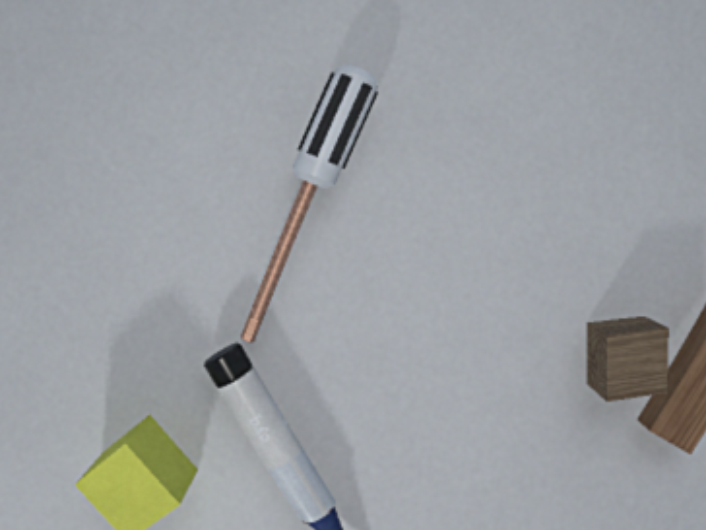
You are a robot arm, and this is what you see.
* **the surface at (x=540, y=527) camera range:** 10.8 inches
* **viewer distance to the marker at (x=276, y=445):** 9.8 inches
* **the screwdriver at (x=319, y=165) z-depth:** 9.2 inches
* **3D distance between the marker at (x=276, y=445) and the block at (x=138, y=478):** 2.4 inches
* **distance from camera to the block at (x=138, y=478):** 9.2 inches
